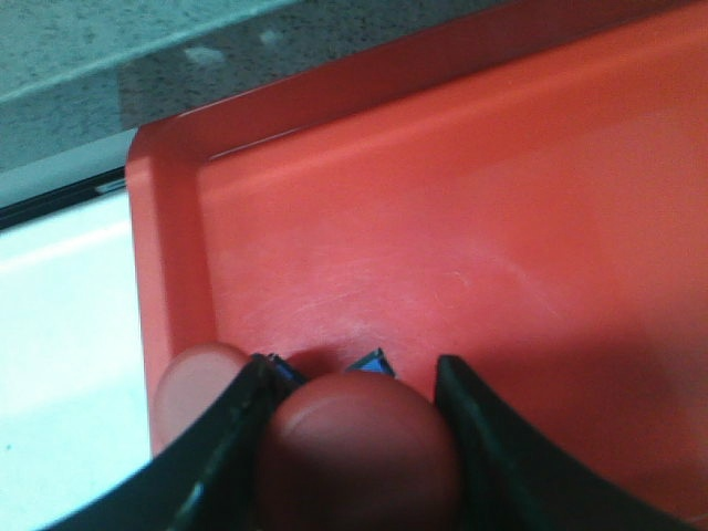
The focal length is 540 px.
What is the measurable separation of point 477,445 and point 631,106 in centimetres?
22.8

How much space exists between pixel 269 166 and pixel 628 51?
0.610 ft

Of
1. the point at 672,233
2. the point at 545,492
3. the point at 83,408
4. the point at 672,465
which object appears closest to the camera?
the point at 545,492

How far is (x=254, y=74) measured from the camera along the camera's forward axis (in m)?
0.233

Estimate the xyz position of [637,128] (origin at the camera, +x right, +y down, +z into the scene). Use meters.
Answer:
(0.132, -0.057, 0.253)

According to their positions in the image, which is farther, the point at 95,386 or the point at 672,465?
the point at 95,386

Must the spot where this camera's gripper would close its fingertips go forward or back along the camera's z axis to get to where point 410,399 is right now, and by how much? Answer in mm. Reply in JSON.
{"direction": "back", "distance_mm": 23}

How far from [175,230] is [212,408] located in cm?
18.8

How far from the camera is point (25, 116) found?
0.223 metres

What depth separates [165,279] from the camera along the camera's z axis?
0.815ft

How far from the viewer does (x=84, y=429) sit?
10.41 inches

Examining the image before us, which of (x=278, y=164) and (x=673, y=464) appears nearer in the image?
(x=673, y=464)

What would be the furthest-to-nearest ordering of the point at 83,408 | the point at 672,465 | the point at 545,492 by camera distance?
the point at 83,408, the point at 672,465, the point at 545,492

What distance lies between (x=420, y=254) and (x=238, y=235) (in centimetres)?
9.4

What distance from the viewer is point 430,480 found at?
0.088 meters

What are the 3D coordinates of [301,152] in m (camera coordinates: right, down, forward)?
(-0.026, -0.053, 0.285)

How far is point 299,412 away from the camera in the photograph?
93 mm

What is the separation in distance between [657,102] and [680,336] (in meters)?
0.109

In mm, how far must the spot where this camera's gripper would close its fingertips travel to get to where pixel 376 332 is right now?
130

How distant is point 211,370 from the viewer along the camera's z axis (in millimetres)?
179

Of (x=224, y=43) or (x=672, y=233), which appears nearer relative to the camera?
(x=224, y=43)

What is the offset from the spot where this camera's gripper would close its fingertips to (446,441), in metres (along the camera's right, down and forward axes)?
(0.013, 0.000, -0.024)

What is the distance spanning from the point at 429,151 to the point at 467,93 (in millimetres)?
36

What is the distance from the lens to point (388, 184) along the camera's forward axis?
0.270 metres

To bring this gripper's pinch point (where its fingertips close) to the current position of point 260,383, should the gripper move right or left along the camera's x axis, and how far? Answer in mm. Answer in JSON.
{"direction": "left", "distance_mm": 19}

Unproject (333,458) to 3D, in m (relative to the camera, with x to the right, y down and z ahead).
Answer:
(-0.003, 0.033, 0.089)

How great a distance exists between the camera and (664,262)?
0.233 m
